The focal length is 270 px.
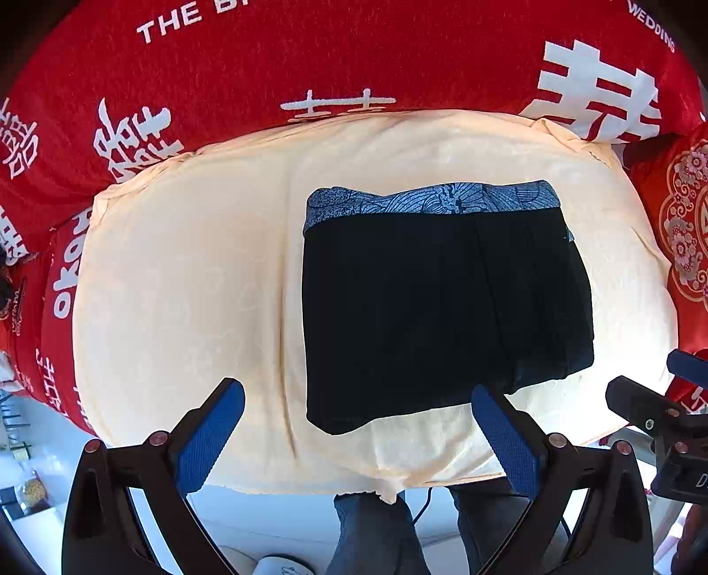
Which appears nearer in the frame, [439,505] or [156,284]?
[156,284]

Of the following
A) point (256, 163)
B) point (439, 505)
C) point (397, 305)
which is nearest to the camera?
point (397, 305)

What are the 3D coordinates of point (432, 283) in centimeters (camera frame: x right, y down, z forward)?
(6.2, -1.5, 21.5)

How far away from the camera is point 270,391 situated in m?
0.287

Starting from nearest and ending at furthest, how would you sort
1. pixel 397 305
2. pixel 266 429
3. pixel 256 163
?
1. pixel 397 305
2. pixel 266 429
3. pixel 256 163

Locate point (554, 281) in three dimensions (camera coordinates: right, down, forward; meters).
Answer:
(0.180, -0.018, 0.198)

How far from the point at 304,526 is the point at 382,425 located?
0.801 meters

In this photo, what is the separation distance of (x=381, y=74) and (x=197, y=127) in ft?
0.858

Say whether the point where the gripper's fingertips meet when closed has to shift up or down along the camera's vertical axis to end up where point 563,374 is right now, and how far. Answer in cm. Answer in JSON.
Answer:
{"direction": "down", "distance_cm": 3.0}

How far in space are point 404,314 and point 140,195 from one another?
0.483 m

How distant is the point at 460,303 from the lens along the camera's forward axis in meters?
0.210

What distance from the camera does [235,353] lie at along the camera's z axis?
293 mm

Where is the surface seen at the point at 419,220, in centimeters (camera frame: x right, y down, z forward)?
(5.6, -7.1, 22.6)

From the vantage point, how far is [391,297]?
21.7cm

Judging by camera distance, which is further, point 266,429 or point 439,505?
point 439,505

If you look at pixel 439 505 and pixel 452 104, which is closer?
pixel 452 104

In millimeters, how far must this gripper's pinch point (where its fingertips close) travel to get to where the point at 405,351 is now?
86

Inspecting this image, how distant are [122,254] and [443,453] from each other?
543 millimetres

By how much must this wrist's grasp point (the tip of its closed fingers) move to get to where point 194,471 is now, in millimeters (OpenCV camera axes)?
(-51, 19, -67)

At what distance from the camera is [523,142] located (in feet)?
0.998

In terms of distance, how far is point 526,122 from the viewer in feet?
0.995

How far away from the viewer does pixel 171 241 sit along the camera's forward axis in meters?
0.323

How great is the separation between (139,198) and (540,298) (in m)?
0.592

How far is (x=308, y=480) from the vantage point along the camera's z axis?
269 millimetres

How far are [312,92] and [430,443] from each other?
0.439 m

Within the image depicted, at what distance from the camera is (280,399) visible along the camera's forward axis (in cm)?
28.5

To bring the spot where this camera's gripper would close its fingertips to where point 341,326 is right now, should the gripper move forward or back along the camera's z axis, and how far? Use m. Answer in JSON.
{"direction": "forward", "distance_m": 0.085}
